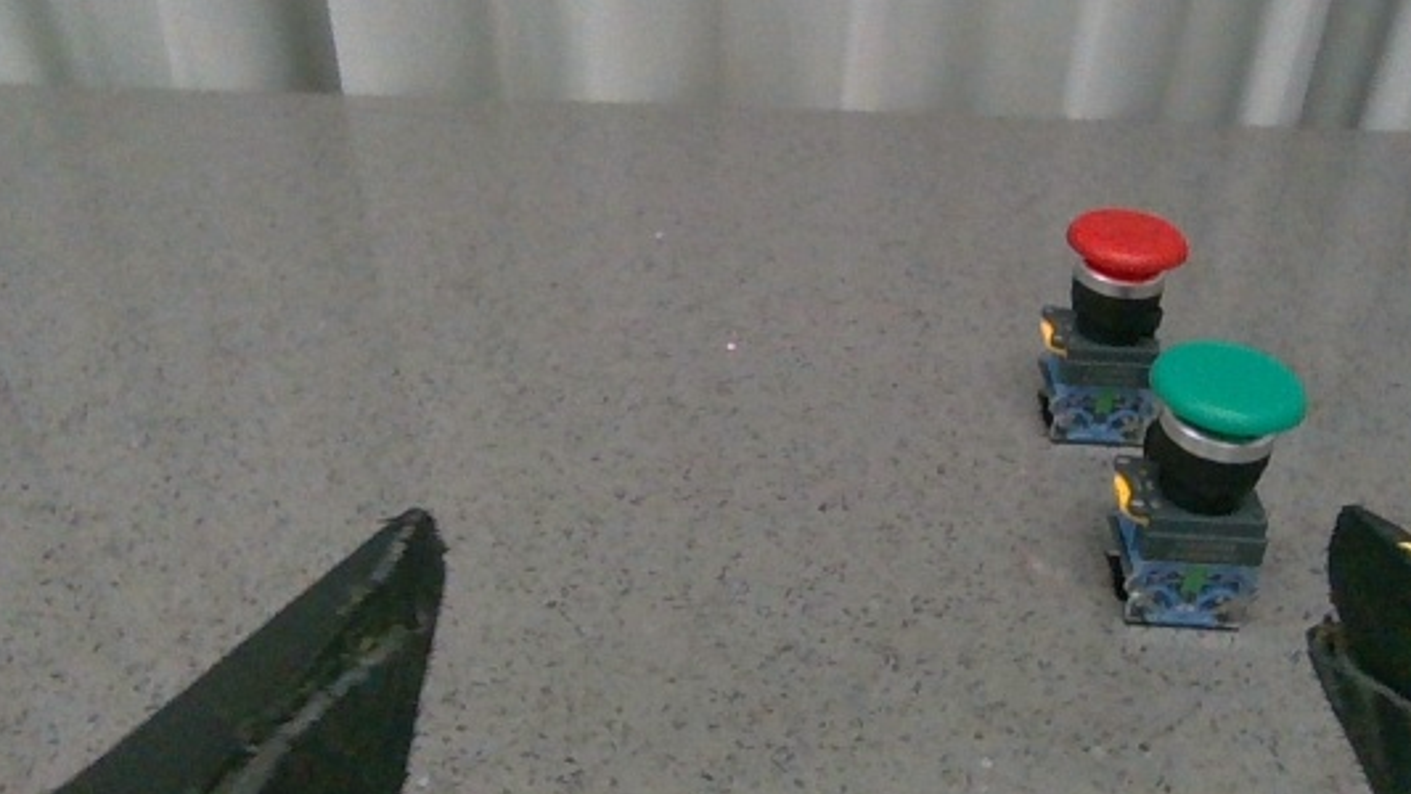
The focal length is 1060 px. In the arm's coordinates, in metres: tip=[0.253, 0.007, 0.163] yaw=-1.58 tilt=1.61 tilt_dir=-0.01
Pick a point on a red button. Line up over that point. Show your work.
Red button: at (1113, 332)
Where the gripper would land: below the image
Gap right in the image ~ 0.108 m
Gap up in the image ~ 0.225 m
Image right, in the arm's axes = (cos(yaw), sin(yaw)) = (cos(-1.58), sin(-1.58)) = (-0.009, -1.000)
Image up, in the arm's axes = (-sin(yaw), cos(yaw)) = (1.000, -0.009)
Move = gap right * image right + gap up * image up = 0.108 * (-0.009, -1.000) + 0.225 * (1.000, -0.009) = (0.224, -0.110) m
Goal = tip + move = (0.253, 0.007) + (0.224, -0.110) = (0.477, -0.103) m
Distance to move = sqrt(0.224**2 + (-0.110)**2) = 0.250 m
Lined up before the move (within 0.02 m)? 0.250 >= 0.02, so no
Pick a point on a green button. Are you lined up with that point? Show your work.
Green button: at (1197, 488)
Where the gripper would land: below the image
Gap right in the image ~ 0.106 m
Gap up in the image ~ 0.140 m
Image right, in the arm's axes = (cos(yaw), sin(yaw)) = (cos(-1.58), sin(-1.58)) = (-0.009, -1.000)
Image up, in the arm's axes = (-sin(yaw), cos(yaw)) = (1.000, -0.009)
Move = gap right * image right + gap up * image up = 0.106 * (-0.009, -1.000) + 0.140 * (1.000, -0.009) = (0.139, -0.107) m
Goal = tip + move = (0.253, 0.007) + (0.139, -0.107) = (0.392, -0.100) m
Distance to move = sqrt(0.139**2 + (-0.107)**2) = 0.175 m
Lined up (within 0.02 m)? 0.175 >= 0.02, so no
